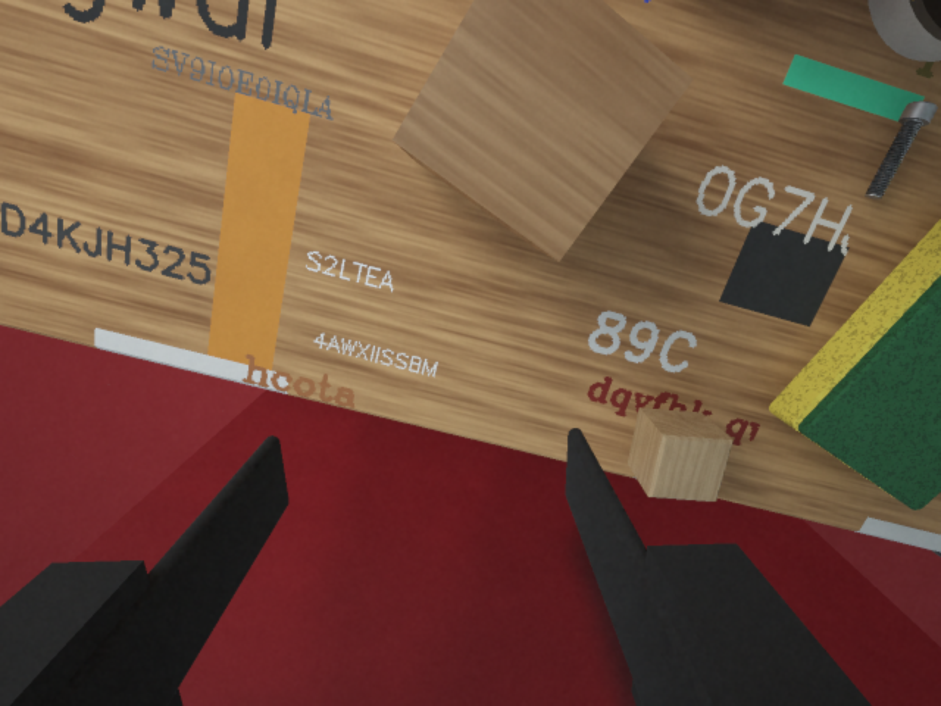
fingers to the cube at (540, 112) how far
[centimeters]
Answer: 10.0
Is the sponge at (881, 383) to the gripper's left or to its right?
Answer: right
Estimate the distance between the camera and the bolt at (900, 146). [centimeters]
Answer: 17.3
